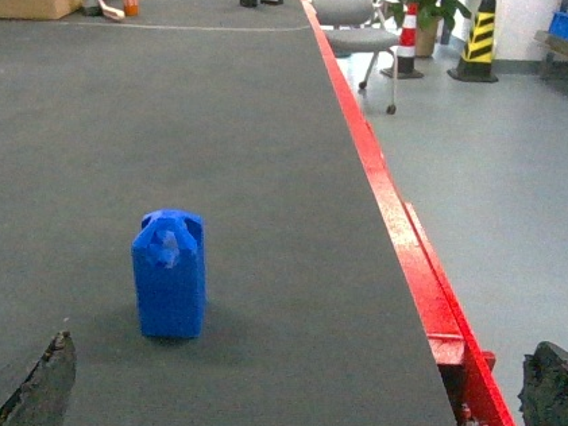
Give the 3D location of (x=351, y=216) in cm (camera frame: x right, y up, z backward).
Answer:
(7.2, -0.4, -59.6)

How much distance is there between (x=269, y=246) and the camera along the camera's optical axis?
535 millimetres

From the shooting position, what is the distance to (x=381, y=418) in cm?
35.7

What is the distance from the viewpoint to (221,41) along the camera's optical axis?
134.7 cm

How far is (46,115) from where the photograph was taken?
0.839 metres

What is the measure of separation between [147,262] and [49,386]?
0.291 meters

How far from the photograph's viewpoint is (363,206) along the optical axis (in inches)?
24.32

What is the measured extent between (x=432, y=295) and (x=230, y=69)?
77.2 cm

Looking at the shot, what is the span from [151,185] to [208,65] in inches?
22.45

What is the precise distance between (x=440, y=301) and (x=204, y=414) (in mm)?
231

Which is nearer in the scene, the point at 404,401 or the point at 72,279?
the point at 404,401

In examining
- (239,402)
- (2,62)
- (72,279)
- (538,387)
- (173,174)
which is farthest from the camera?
(2,62)

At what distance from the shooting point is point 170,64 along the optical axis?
1.142m

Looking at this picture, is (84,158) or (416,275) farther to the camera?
(84,158)

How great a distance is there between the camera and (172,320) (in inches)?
15.54

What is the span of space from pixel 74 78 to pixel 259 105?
0.380 meters

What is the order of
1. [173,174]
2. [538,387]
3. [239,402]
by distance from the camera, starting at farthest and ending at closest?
[173,174] > [239,402] > [538,387]

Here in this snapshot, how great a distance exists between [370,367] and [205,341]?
0.123 metres

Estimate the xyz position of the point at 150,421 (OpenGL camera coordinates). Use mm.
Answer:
(-86, -135, -341)

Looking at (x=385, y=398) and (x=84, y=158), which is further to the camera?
(x=84, y=158)

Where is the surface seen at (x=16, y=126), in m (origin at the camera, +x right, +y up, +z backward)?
(-0.409, 0.134, -0.797)

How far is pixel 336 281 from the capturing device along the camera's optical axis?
0.486 metres

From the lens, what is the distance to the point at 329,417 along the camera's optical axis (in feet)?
1.165
